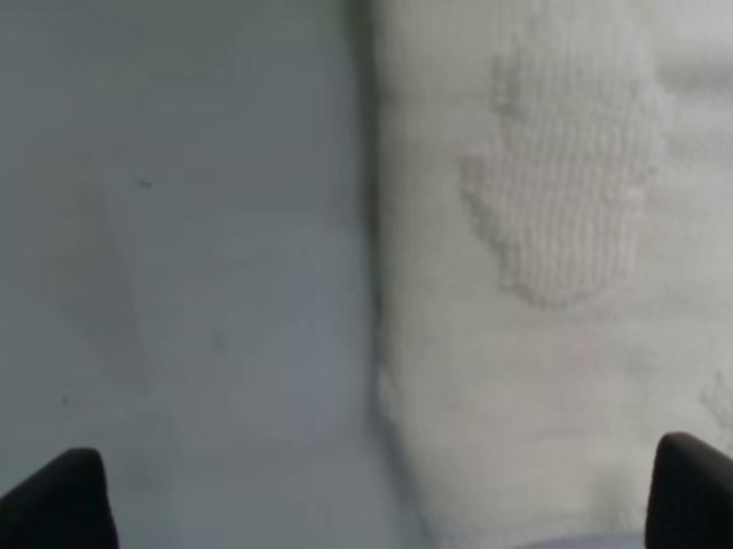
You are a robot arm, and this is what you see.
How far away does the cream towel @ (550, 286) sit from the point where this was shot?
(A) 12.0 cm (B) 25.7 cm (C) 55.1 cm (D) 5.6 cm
A
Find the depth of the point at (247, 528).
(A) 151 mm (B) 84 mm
A
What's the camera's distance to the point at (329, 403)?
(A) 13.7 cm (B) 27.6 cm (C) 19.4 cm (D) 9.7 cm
A
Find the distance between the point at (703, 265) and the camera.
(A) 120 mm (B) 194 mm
A
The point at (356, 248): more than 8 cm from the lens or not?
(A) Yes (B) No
A
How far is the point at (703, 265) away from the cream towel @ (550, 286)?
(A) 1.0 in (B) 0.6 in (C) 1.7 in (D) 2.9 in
A
